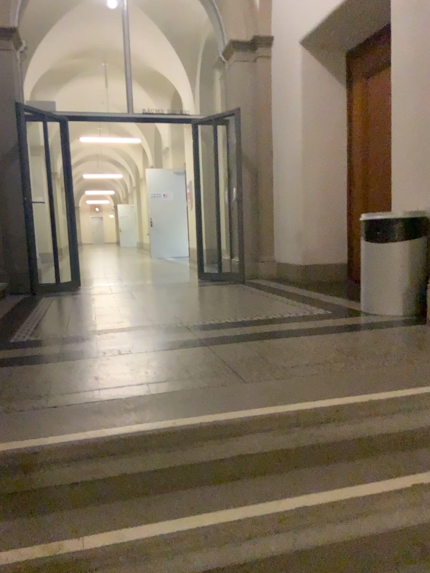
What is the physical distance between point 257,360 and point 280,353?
16 cm

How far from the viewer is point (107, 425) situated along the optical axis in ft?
5.14

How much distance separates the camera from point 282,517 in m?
1.39

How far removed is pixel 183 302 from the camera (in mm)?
4090

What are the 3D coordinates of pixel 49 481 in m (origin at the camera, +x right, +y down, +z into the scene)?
(-0.52, 0.64, 1.50)

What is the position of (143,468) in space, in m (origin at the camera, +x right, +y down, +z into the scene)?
(-0.23, 0.62, 1.57)

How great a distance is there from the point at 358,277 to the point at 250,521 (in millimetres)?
2492

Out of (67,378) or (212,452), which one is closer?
(212,452)

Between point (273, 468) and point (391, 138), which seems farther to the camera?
point (391, 138)

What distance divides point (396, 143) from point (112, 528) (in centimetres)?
336

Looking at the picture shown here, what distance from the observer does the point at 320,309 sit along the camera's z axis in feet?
11.6

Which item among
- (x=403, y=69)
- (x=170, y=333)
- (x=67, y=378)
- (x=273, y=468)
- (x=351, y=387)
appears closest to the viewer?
(x=273, y=468)

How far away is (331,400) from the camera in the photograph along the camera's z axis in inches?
67.4

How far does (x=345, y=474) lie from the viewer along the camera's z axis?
1499 mm

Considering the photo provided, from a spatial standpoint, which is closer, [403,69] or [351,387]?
[351,387]

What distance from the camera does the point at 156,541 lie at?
126 centimetres

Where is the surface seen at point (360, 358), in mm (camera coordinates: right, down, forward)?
(701, 373, 2262)

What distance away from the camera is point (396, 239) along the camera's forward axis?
3.26m

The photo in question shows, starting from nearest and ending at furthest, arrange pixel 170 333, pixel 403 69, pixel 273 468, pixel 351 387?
pixel 273 468
pixel 351 387
pixel 170 333
pixel 403 69

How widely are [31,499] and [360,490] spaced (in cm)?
98

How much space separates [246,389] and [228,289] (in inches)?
116

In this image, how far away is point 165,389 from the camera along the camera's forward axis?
6.24 ft

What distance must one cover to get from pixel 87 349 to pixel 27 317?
1.33 m
